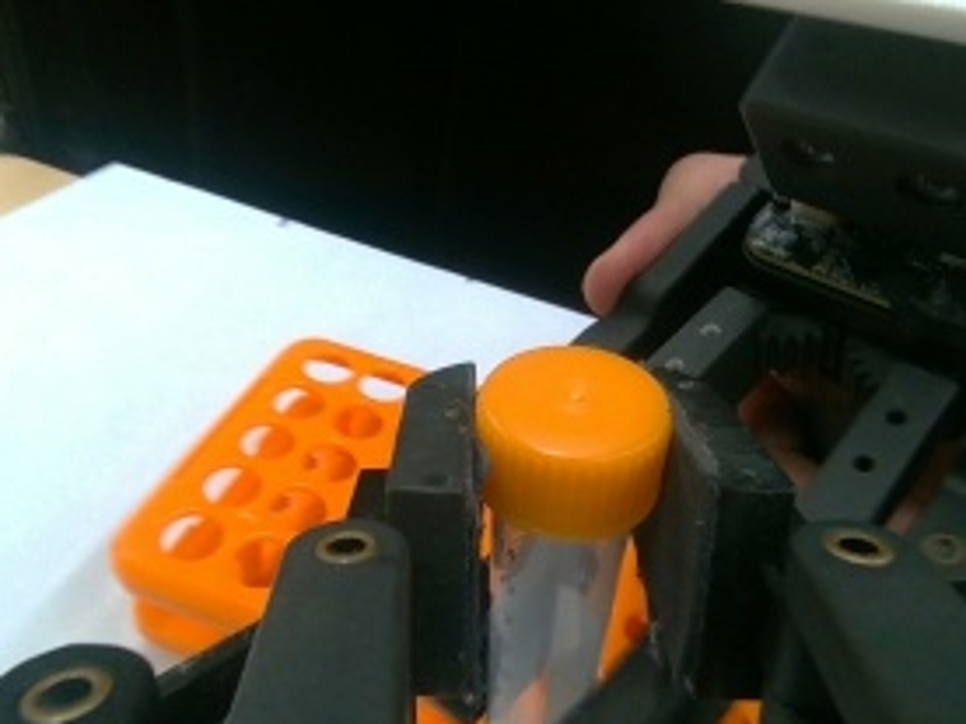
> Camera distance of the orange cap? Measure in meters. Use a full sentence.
In camera coordinates, the orange cap has a depth of 0.094 m.
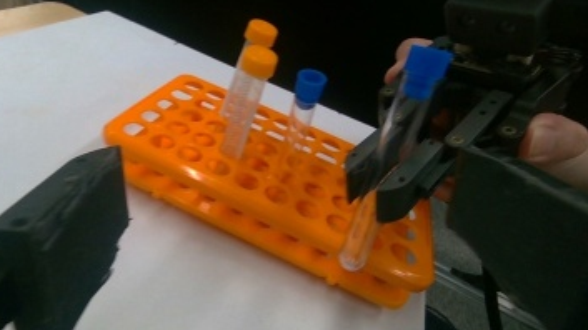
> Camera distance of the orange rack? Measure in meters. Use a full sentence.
In camera coordinates, the orange rack has a depth of 0.252 m.
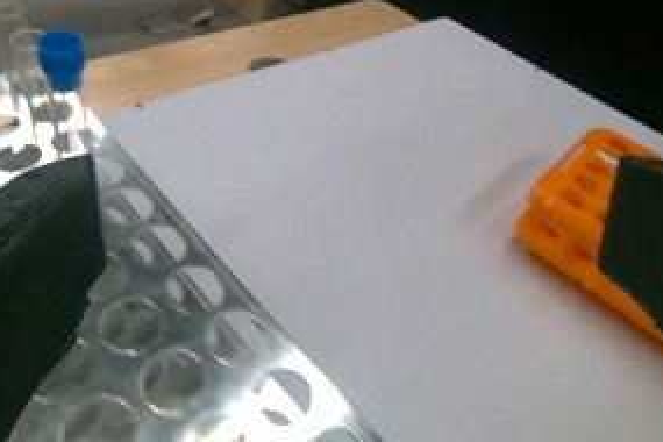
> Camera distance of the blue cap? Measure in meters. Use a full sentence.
In camera coordinates, the blue cap has a depth of 0.182 m.
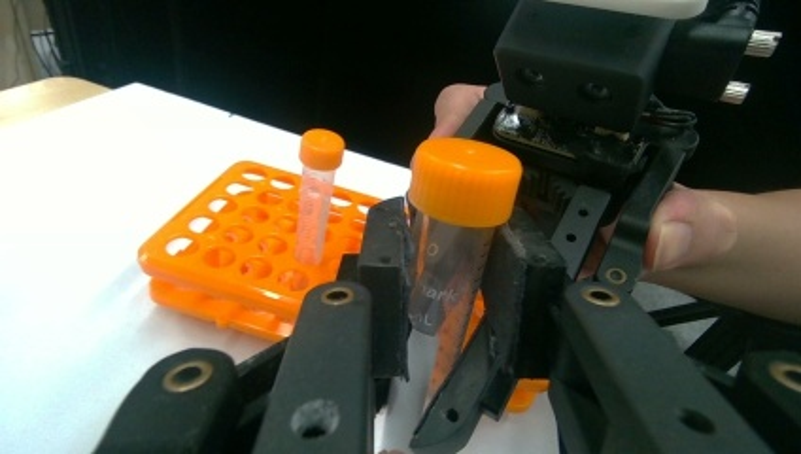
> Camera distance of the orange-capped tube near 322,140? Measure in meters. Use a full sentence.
In camera coordinates, the orange-capped tube near 322,140 has a depth of 0.195 m.
